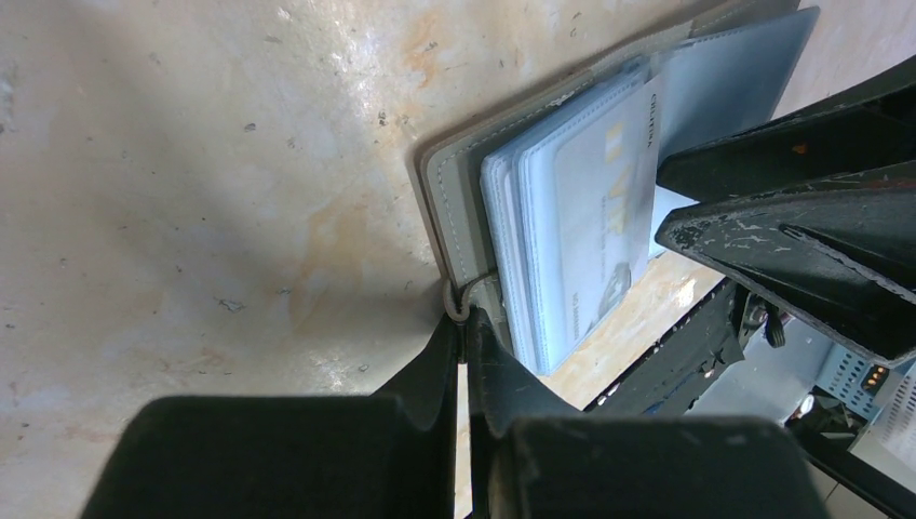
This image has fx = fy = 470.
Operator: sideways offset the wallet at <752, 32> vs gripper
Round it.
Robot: 4 in right
